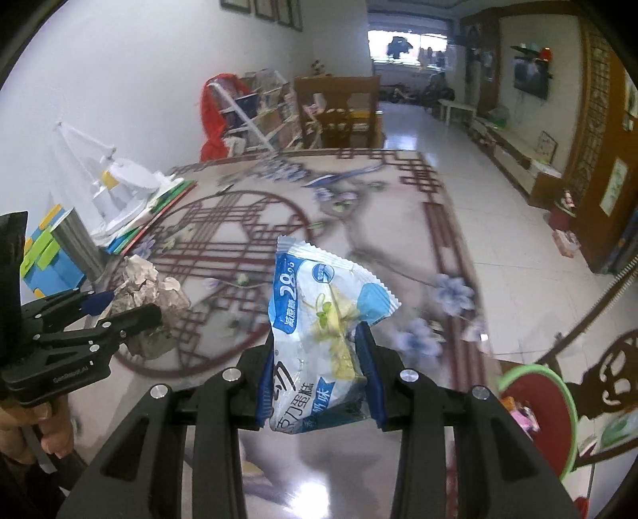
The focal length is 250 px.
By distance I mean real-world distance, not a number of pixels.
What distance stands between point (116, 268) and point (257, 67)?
1.659m

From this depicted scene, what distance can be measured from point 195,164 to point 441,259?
0.825m

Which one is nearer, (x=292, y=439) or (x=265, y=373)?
(x=265, y=373)

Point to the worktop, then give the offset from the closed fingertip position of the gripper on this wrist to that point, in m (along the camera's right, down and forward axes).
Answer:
(379,220), offset (0.100, -0.119, 0.271)

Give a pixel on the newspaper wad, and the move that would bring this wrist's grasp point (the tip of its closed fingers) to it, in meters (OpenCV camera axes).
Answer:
(148, 296), offset (-0.132, -0.016, 0.024)

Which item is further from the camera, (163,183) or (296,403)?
(163,183)

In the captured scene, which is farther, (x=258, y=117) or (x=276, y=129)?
(x=276, y=129)

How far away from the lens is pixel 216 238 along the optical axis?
16.25 inches

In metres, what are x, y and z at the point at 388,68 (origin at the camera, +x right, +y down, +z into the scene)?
(1.399, -4.077, 3.608)

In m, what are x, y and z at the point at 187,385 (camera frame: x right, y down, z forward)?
(-0.156, 0.137, 0.235)

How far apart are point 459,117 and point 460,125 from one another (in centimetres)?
15.3

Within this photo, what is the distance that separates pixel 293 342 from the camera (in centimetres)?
9.7

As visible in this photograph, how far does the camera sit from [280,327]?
102mm

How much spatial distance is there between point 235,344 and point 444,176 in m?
2.380

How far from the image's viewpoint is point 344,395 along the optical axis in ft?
0.276

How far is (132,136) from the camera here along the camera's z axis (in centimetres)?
56.3

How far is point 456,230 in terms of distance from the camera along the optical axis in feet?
1.203

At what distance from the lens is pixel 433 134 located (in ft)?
9.523

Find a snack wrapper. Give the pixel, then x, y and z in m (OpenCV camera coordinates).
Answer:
(319,319), at (0.000, 0.021, 0.100)

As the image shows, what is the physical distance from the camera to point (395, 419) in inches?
2.46
